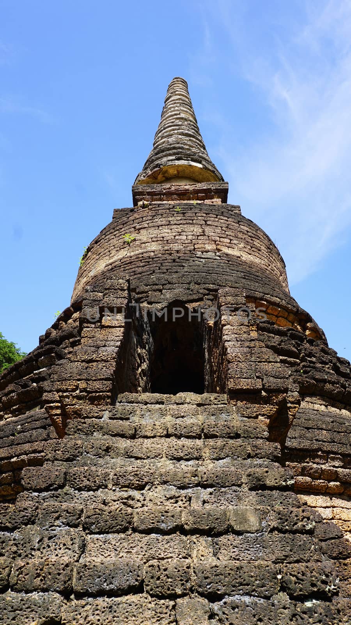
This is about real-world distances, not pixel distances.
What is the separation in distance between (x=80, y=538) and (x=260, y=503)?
842 mm

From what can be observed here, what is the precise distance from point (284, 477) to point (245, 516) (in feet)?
1.06

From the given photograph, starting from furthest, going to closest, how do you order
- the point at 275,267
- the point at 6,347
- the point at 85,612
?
the point at 6,347 → the point at 275,267 → the point at 85,612

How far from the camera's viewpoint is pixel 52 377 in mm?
3404

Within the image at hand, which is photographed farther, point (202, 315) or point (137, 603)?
point (202, 315)

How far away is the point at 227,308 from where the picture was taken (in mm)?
4012

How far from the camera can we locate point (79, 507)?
7.42 feet

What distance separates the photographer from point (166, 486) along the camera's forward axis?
241 cm

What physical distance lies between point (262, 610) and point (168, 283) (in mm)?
4118

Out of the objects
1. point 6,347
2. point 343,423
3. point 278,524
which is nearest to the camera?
point 278,524

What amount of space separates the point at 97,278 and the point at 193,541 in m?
5.00

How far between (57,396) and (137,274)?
3.04m

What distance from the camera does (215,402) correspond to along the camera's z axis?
3.07 m

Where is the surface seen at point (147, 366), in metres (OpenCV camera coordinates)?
(-0.30, 0.58, 5.22)

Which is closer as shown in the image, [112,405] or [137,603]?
[137,603]

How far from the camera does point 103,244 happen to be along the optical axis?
780 centimetres

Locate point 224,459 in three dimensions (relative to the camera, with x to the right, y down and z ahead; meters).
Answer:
(0.26, 0.78, 2.57)

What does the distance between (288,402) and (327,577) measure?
1315 mm

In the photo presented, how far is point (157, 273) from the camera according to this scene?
6.02 m

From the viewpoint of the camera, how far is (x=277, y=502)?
7.60ft

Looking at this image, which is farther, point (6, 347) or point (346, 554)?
point (6, 347)

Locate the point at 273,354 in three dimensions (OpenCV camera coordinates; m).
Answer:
(0.71, 0.30, 3.53)

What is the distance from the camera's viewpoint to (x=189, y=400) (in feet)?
10.2
